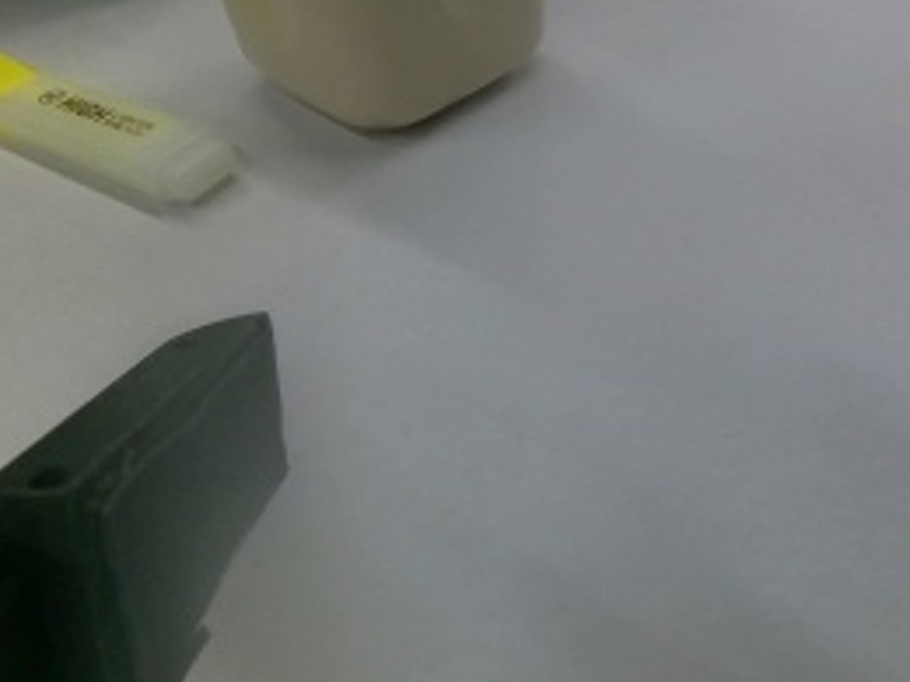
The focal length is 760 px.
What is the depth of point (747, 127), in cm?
22.8
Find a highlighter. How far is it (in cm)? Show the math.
Location: (106, 141)
Endpoints: (56, 168), (86, 86)
Span in the image = √((86 − 56)² + (168 − 86)²) = 87 px
Real span ≈ 2.6 cm
Depth = focal length × real span / span in the image = 760 × 2.6 / 87 = 22.7 cm
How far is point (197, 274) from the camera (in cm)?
18.9
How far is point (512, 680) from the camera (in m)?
0.121
